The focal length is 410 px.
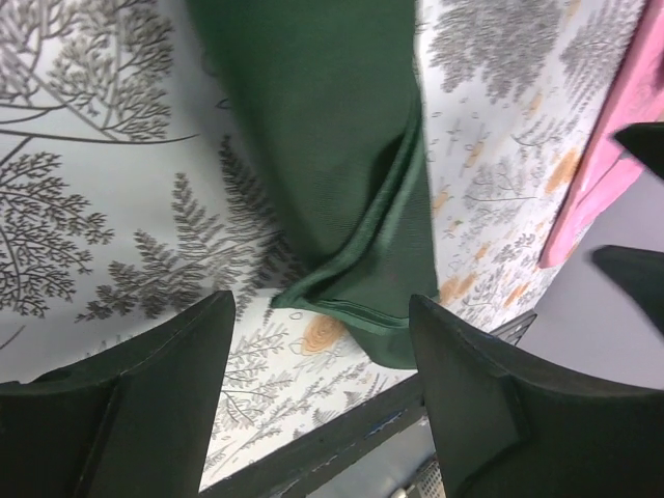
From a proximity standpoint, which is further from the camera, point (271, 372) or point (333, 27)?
point (271, 372)

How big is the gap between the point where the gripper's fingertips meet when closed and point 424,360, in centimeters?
4.3

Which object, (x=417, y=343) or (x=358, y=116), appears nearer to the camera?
(x=358, y=116)

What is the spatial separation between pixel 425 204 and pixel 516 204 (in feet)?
0.721

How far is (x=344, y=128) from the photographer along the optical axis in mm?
106

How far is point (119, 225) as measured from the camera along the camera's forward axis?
114mm

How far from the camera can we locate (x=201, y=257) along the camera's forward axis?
0.141m

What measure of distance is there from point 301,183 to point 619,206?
75.7cm

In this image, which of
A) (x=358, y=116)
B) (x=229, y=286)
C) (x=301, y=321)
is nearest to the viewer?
(x=358, y=116)

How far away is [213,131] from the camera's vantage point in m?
0.118

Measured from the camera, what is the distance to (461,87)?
19.1cm

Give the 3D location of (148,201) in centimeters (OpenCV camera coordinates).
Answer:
(-5.0, -1.5, 11.6)

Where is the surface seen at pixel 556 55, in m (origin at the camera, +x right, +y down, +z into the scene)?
(0.139, -0.118, 0.240)

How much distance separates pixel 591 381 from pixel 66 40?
0.123m

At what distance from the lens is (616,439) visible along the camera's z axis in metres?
0.049

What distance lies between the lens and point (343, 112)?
102mm

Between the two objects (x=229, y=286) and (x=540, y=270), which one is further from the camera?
(x=540, y=270)

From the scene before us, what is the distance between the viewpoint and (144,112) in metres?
0.102

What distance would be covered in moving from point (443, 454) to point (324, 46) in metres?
0.104

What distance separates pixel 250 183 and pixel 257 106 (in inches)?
2.00

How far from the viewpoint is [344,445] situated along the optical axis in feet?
1.303

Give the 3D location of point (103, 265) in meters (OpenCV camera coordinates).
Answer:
(-0.064, 0.004, 0.118)

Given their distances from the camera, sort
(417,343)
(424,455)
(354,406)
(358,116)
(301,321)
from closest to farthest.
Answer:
1. (358,116)
2. (417,343)
3. (301,321)
4. (354,406)
5. (424,455)

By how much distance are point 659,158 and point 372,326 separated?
0.163 m

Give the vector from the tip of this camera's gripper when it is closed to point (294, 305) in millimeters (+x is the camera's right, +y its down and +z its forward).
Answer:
(-11, 4, 23)

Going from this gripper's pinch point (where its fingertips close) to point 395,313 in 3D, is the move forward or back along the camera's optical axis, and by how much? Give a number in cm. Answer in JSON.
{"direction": "forward", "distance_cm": 4.6}

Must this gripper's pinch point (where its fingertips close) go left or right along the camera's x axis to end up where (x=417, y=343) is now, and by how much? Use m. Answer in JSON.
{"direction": "right", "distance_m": 0.032}
